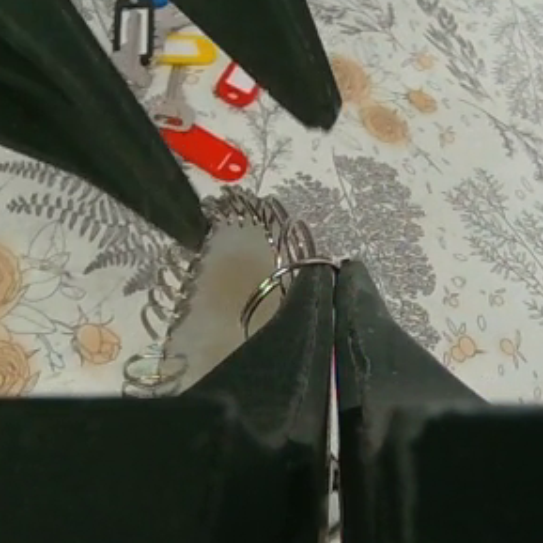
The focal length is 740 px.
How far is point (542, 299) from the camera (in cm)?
40.2
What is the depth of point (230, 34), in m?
0.16
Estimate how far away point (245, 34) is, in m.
0.16
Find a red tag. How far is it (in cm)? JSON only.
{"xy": [196, 145], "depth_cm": 37.3}
